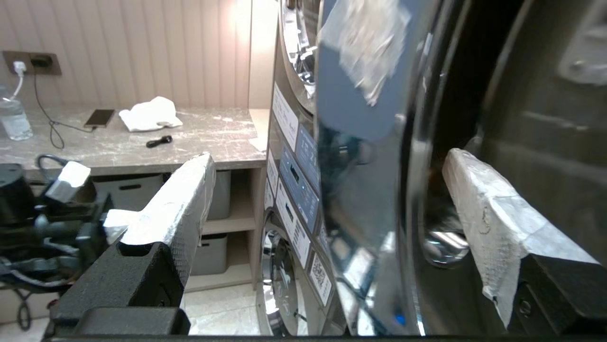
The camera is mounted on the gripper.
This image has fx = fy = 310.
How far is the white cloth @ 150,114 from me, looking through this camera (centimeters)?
126.5 centimeters
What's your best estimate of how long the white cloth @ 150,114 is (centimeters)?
20.8 centimeters
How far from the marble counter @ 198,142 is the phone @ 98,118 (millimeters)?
453 millimeters
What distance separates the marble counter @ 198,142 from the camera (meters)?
1.260 meters
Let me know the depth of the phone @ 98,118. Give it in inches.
50.9 inches
